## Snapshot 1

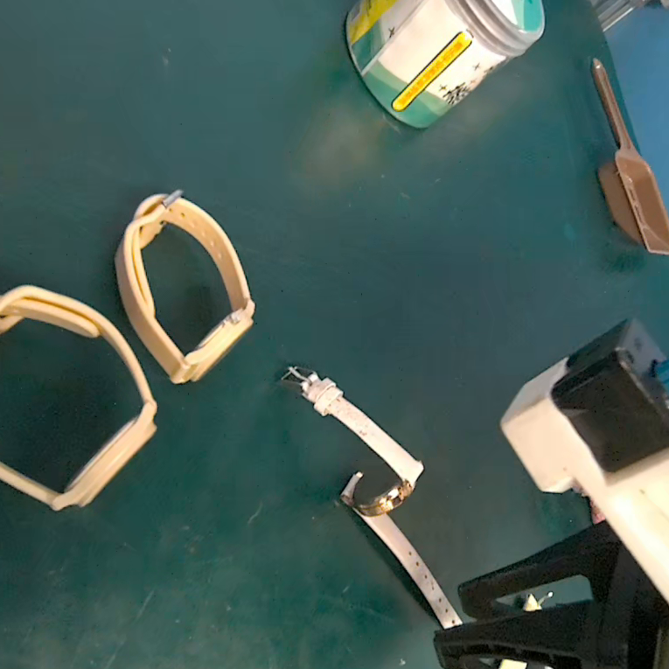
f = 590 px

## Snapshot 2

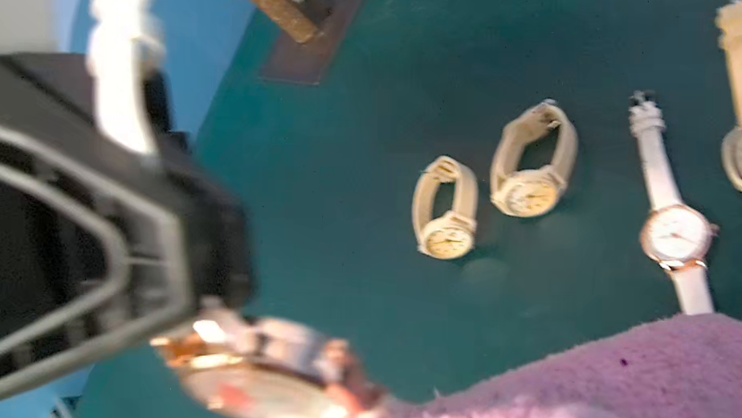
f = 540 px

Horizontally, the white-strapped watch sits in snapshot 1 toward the left.
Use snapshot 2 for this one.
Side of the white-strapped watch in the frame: right.
